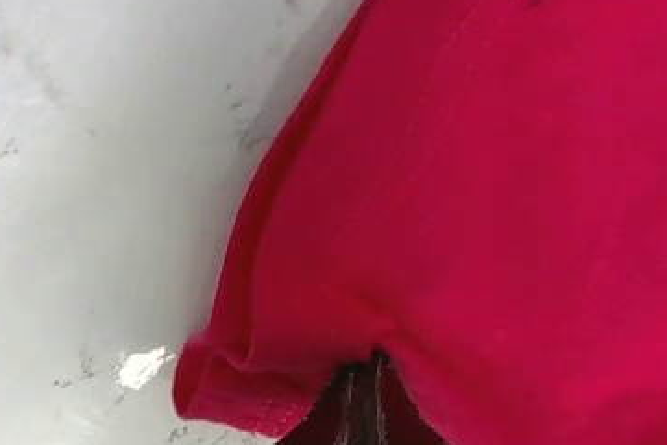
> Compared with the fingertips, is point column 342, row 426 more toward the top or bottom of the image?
bottom
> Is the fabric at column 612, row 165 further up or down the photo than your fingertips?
up
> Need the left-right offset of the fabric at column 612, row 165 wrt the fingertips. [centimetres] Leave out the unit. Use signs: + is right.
+5.0
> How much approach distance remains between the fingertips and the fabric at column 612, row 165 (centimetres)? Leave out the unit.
3.0
